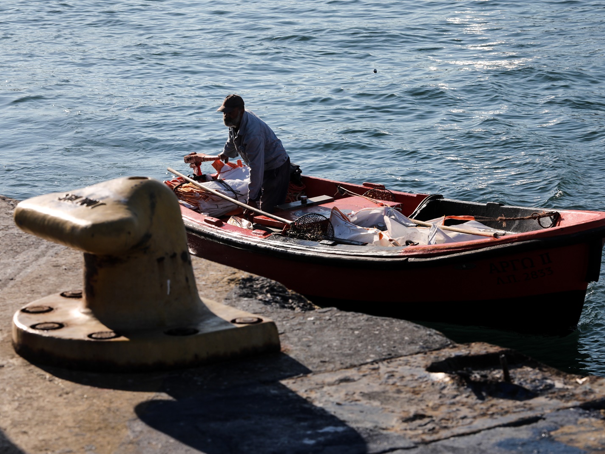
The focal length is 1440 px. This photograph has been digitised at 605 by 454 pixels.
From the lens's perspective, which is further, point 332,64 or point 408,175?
point 332,64

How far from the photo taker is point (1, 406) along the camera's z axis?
6423mm

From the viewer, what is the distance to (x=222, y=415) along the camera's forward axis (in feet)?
20.9

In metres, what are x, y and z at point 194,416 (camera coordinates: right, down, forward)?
(-0.47, 0.83, 6.32)

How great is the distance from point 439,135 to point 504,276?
14.4m

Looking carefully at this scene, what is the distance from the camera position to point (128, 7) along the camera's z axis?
51.9m

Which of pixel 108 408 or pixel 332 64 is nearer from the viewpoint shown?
pixel 108 408

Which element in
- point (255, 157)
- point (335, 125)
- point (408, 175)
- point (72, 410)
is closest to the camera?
point (72, 410)

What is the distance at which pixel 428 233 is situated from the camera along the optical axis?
45.1 ft

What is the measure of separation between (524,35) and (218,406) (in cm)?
3408

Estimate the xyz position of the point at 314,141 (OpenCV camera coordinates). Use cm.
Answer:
(23, -160, 2720)

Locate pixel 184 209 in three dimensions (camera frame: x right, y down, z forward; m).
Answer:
(-1.35, -0.19, 16.51)

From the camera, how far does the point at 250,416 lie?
6369 millimetres

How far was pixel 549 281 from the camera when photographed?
1274 cm

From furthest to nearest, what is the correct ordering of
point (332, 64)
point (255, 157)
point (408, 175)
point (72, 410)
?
1. point (332, 64)
2. point (408, 175)
3. point (255, 157)
4. point (72, 410)

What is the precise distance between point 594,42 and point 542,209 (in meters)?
24.1

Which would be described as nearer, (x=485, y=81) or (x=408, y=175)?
(x=408, y=175)

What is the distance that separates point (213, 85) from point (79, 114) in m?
4.27

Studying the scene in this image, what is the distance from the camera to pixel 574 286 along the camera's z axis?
1287 centimetres

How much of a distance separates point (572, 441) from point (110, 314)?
2433 mm

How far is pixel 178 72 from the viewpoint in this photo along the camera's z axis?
36.7 m

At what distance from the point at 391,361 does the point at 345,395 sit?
2.41 feet

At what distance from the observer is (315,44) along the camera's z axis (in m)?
39.9
